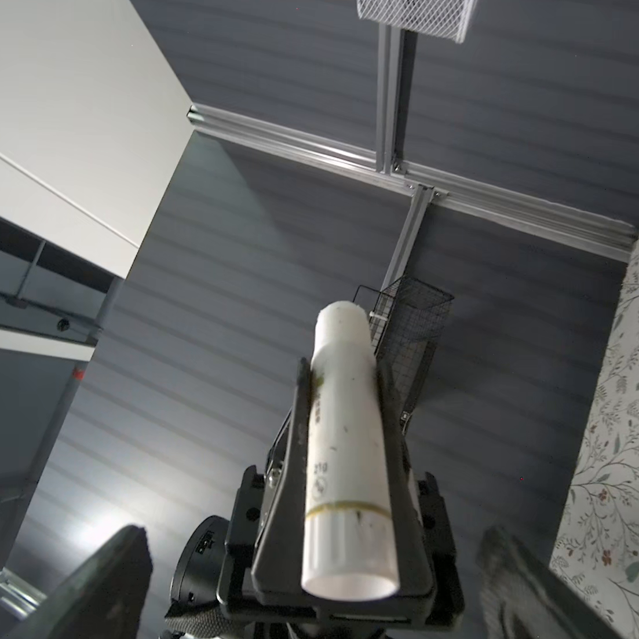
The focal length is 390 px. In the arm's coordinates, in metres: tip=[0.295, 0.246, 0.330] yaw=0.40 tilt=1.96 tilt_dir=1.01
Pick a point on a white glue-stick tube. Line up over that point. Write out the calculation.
White glue-stick tube: at (351, 569)
Where the gripper would land: (332, 558)
Error right in the picture ≈ 0.000 m
Error up in the picture ≈ 0.000 m
Picture right, in the arm's axes = (cos(yaw), sin(yaw)) = (cos(0.40), sin(0.40)) = (0.921, 0.389)
Picture up, in the arm's axes = (-sin(yaw), cos(yaw)) = (-0.389, 0.921)
Move = error right * picture right + error up * picture up = 0.000 * (0.921, 0.389) + 0.000 * (-0.389, 0.921) = (0.000, 0.000) m
New position = tip + move = (0.295, 0.246) + (0.000, 0.000) = (0.295, 0.246) m
Length of the move = sqrt(0.000^2 + 0.000^2) = 0.000 m
Lined up before moving (within 0.02 m)? 0.000 < 0.02, so yes
